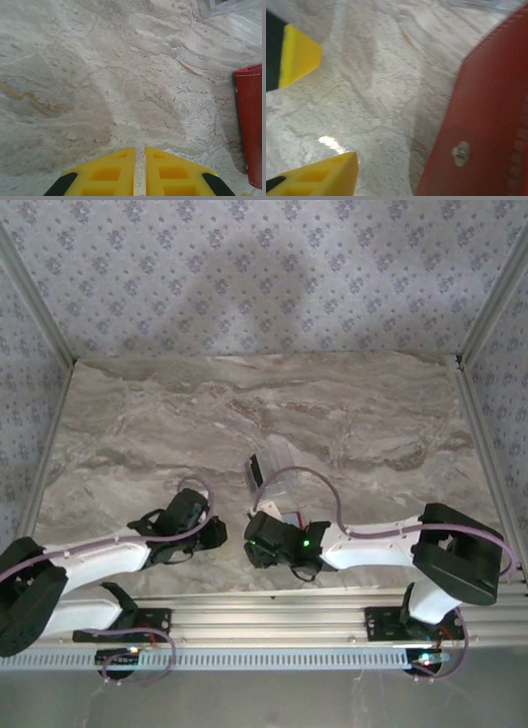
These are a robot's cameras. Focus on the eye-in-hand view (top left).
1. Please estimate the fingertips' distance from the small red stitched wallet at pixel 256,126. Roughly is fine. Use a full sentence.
The Euclidean distance from the gripper fingertips to the small red stitched wallet at pixel 256,126 is 0.11 metres.
